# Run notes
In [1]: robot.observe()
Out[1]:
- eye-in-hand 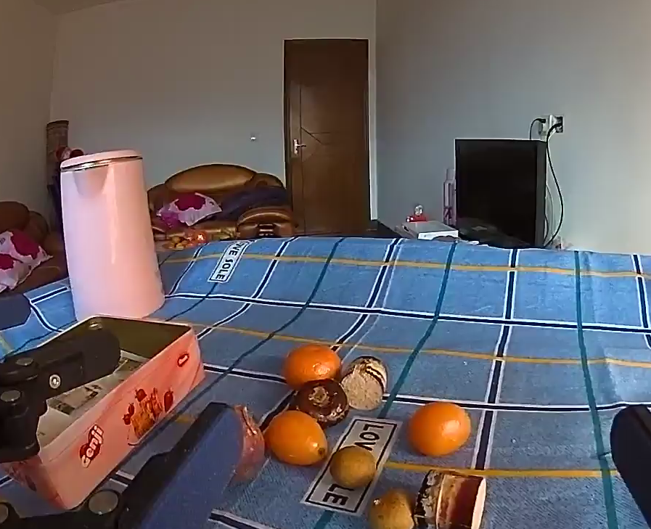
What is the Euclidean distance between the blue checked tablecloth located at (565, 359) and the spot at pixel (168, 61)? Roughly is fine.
4661mm
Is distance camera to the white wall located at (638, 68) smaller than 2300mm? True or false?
true
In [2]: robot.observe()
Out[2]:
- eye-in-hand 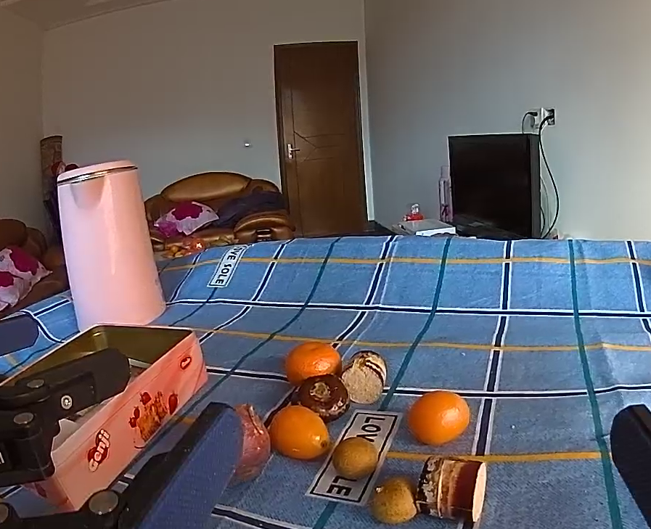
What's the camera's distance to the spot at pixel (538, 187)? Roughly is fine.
1578mm
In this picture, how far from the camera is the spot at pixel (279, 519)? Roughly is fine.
223mm
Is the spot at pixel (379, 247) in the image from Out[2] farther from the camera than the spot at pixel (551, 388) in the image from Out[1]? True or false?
true
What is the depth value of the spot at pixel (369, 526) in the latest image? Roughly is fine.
210mm
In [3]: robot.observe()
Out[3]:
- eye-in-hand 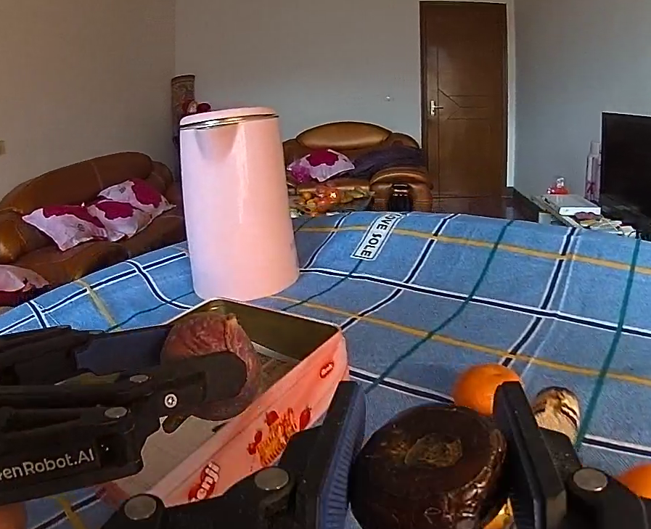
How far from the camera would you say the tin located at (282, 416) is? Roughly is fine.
271mm
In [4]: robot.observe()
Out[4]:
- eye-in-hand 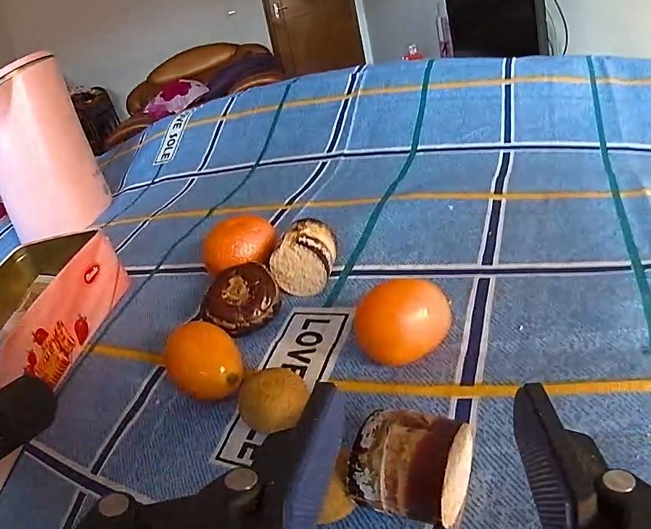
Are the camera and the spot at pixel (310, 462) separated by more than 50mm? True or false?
true
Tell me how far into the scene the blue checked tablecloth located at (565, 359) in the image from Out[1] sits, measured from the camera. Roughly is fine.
353mm
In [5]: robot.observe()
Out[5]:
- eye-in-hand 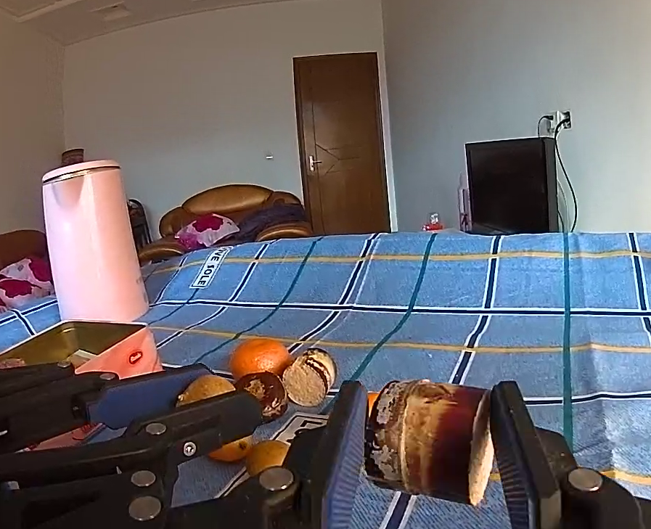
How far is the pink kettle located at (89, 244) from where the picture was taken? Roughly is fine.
528mm
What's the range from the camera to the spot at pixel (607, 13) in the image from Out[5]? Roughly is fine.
1155mm
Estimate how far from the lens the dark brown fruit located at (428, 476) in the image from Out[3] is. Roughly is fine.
81mm
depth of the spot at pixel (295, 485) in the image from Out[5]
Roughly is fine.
77mm
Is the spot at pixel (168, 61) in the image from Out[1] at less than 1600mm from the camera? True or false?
false
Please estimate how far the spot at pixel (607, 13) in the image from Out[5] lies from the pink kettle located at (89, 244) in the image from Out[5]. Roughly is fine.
1653mm
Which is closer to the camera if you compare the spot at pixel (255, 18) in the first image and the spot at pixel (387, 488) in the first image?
the spot at pixel (387, 488) in the first image
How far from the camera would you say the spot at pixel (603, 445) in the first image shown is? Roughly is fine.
232mm
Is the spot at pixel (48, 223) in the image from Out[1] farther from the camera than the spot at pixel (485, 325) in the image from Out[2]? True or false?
true
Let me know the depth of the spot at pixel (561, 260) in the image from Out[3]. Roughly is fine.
425mm
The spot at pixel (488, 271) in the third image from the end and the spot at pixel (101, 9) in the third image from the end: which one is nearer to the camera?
the spot at pixel (488, 271) in the third image from the end
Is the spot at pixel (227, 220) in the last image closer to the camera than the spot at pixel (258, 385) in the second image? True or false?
false
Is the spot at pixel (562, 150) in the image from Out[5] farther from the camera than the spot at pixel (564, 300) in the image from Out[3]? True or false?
true
